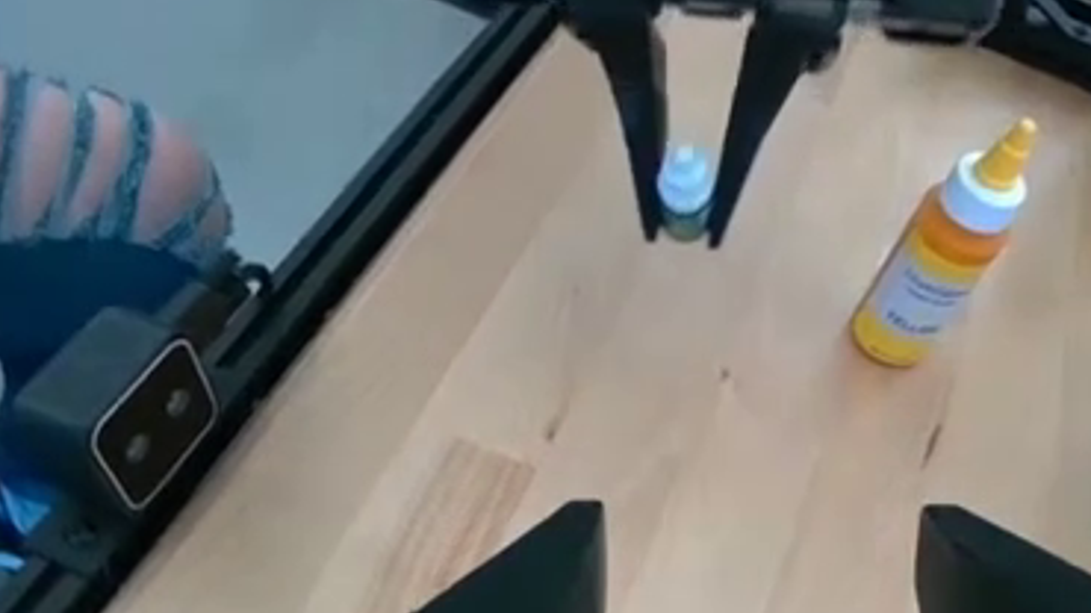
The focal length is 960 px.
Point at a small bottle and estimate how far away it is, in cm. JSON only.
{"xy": [953, 243], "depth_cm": 34.6}
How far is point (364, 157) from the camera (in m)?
1.507
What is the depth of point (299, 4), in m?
1.678
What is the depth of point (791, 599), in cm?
33.5
